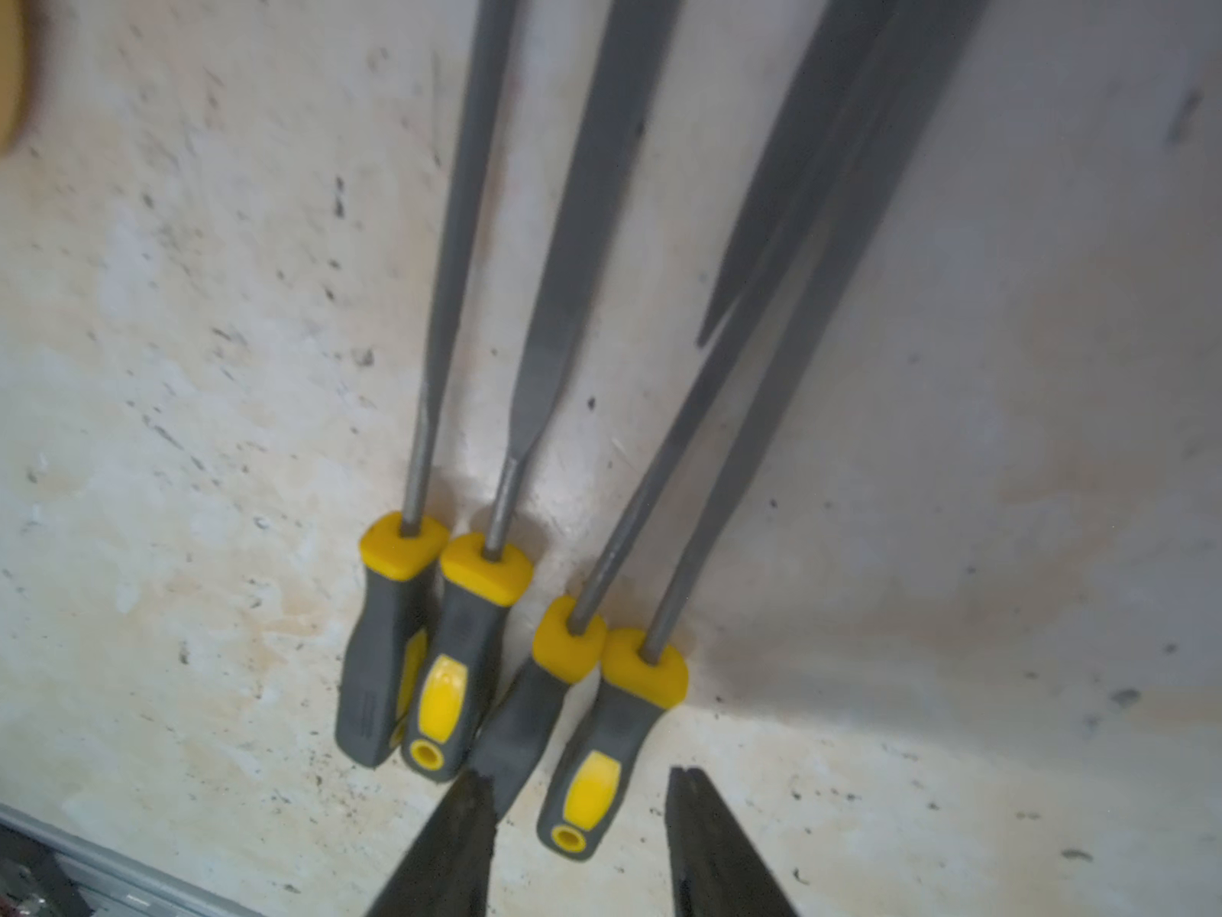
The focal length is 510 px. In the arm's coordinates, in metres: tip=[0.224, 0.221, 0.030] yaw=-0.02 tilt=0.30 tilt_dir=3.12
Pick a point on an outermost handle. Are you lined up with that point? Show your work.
Outermost handle: pixel (586, 785)
Going straight down, the gripper lands at: (596, 744)
Gap right in the picture ≈ -0.001 m
Gap up in the picture ≈ -0.010 m
Picture right, in the arm's axes = (cos(yaw), sin(yaw)) = (cos(-0.02), sin(-0.02)) = (1.000, -0.020)
Picture up, in the arm's axes = (-sin(yaw), cos(yaw)) = (0.020, 1.000)
Move = gap right × picture right + gap up × picture up = -0.001 × (1.000, -0.020) + (-0.010) × (0.020, 1.000) = (-0.001, -0.010) m
Goal = tip + move = (0.224, 0.221) + (-0.001, -0.010) = (0.223, 0.211) m
Length of the move = √((-0.001)² + (-0.010)²) = 0.010 m
Lined up (within 0.02 m)? 0.010 < 0.02, so yes
